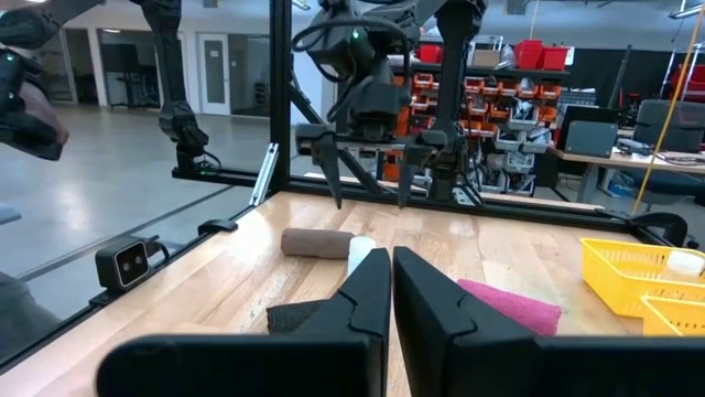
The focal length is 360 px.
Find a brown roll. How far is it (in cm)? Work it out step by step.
Position in the image: (304, 242)
Edge pixels: (316, 256), (318, 230)
Size in the image = sqrt((318 - 316)^2 + (256 - 230)^2) = 26 px
Physical size: about 3.8 cm
Distance from the camera = focal length * physical size / size in the image = 360 * 3.8 / 26 = 52.6 cm
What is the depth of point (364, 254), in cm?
44.3
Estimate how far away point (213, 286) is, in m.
0.44
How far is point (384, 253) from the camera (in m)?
0.10
